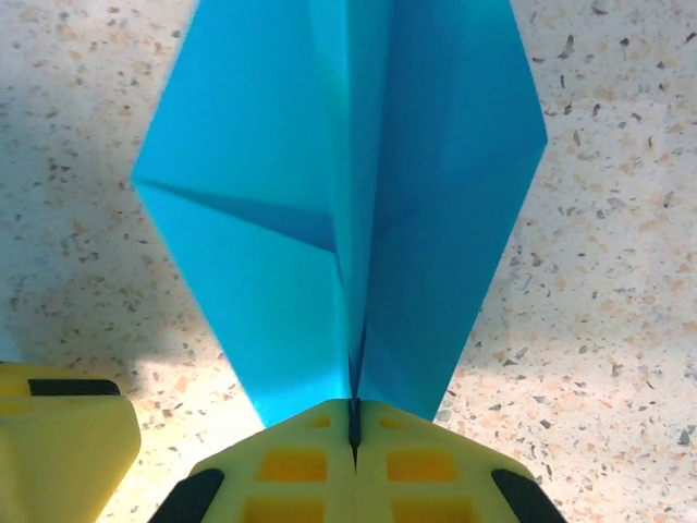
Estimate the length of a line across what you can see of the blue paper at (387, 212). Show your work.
True span ≈ 8.6 cm
Edges: (150, 212), (517, 212)
Span in pixels = 517 - 150 = 367 px
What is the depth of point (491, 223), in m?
0.096
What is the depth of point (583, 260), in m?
0.108
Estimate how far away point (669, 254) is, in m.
0.105
